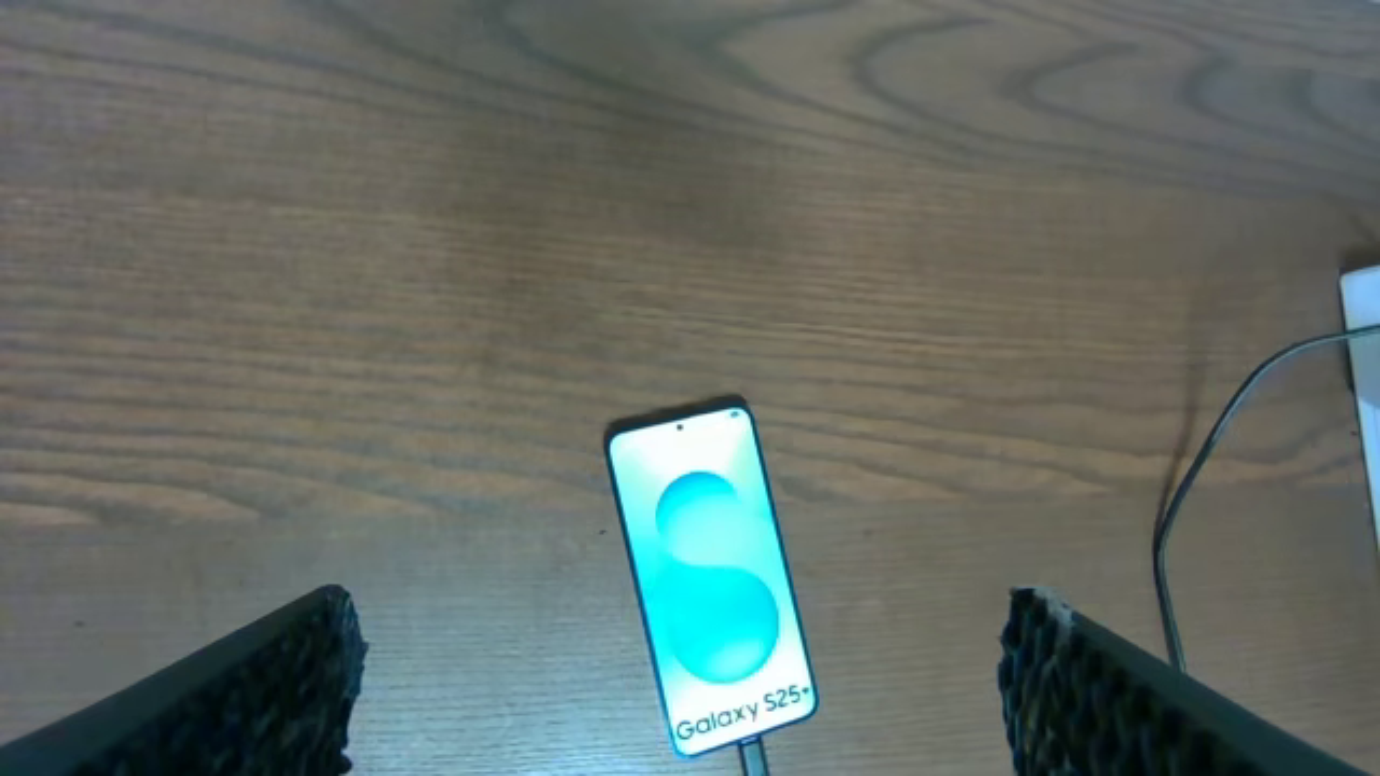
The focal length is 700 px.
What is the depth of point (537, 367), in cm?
33.6
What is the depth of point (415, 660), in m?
0.309
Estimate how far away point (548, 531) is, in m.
0.329
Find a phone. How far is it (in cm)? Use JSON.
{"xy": [686, 466], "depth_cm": 33.9}
